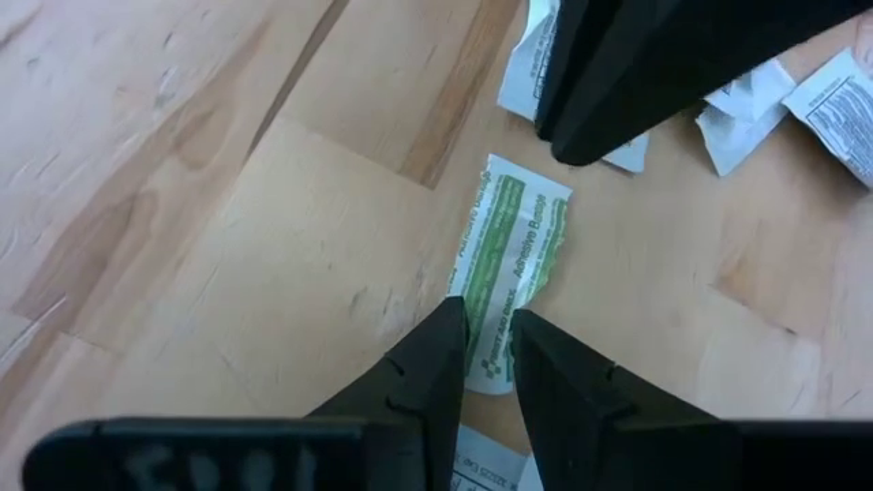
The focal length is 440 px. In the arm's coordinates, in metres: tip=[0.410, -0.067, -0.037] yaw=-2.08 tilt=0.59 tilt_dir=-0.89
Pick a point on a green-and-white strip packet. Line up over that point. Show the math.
Green-and-white strip packet: at (512, 253)
Where the gripper would land: (481, 326)
Offset right in the picture ≈ 0.008 m
Offset up in the picture ≈ 0.018 m
Picture right, in the arm's axes = (cos(yaw), sin(yaw)) = (cos(-2.08), sin(-2.08)) = (-0.487, -0.873)
Picture up, in the arm's axes = (-sin(yaw), cos(yaw)) = (0.873, -0.487)
Move = offset right × picture right + offset up × picture up = 0.008 × (-0.487, -0.873) + 0.018 × (0.873, -0.487) = (0.012, -0.016) m
Target = tip + move = (0.410, -0.067) + (0.012, -0.016) = (0.422, -0.083) m
Length of the move = √(0.012² + (-0.016)²) = 0.02000 m
Lined up already (within 0.02 m)? 0.02000 ≥ 0.02, so no
